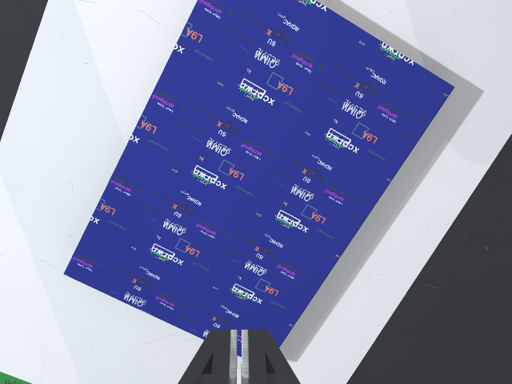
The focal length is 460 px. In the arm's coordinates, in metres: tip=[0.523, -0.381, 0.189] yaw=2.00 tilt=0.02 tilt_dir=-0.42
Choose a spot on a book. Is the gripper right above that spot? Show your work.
Book: at (254, 166)
Where the gripper would land: (245, 155)
Error right in the image ≈ 0.005 m
Error up in the image ≈ -0.007 m
Image right, in the arm's axes = (cos(yaw), sin(yaw)) = (cos(2.00), sin(2.00)) = (-0.416, 0.909)
Image up, in the arm's axes = (-sin(yaw), cos(yaw)) = (-0.909, -0.416)
Move = error right × image right + error up × image up = 0.005 × (-0.416, 0.909) + (-0.007) × (-0.909, -0.416) = (0.004, 0.007) m
Goal = tip + move = (0.523, -0.381) + (0.004, 0.007) = (0.527, -0.374) m
Distance to move = √(0.004² + 0.007²) = 0.008 m
Lined up (within 0.02 m)? 0.008 < 0.02, so yes
